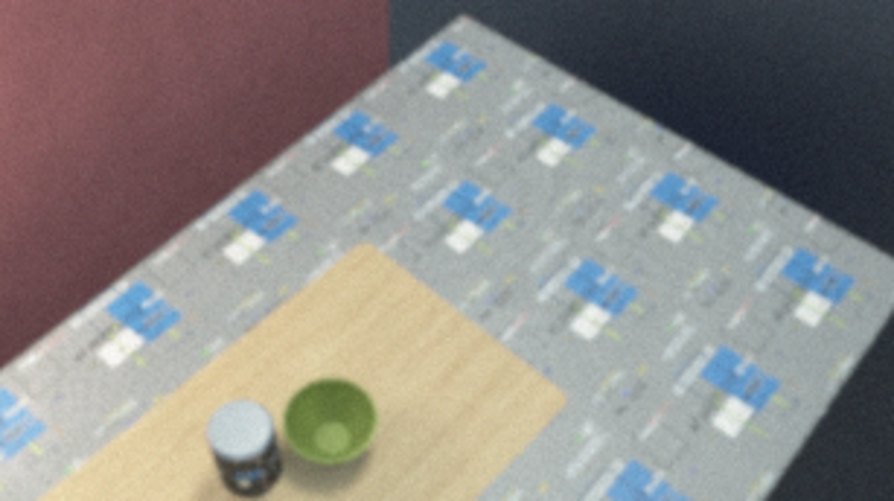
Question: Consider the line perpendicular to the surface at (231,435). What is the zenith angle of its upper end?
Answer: 1 degree.

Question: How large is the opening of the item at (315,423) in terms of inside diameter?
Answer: 10.4 centimetres.

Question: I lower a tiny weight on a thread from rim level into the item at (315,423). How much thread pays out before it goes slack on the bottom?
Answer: 5.0 centimetres.

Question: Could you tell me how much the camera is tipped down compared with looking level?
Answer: 52 degrees.

